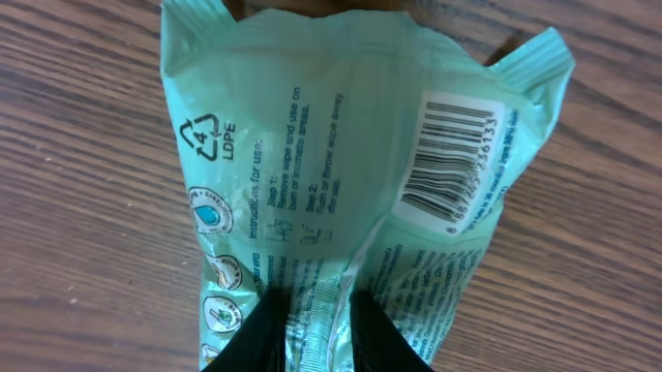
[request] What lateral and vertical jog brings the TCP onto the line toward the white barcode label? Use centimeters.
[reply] Right: 3 centimetres; up: 5 centimetres.
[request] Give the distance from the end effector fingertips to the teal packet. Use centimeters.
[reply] About 5 centimetres.
